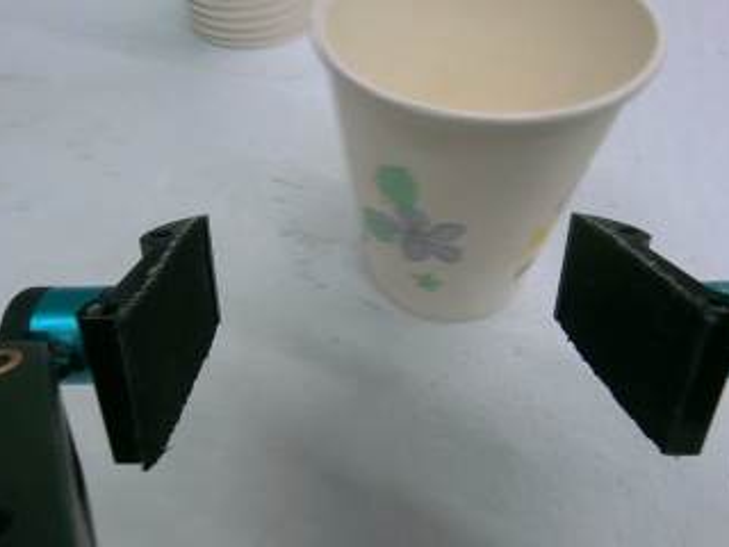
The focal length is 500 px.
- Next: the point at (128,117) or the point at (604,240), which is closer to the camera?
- The point at (604,240) is in front.
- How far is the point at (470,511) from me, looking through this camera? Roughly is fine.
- About 12 cm from the camera.
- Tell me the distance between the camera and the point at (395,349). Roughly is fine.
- About 15 cm from the camera.
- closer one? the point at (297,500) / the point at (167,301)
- The point at (167,301) is nearer.
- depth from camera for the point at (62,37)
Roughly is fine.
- It's roughly 27 cm from the lens.
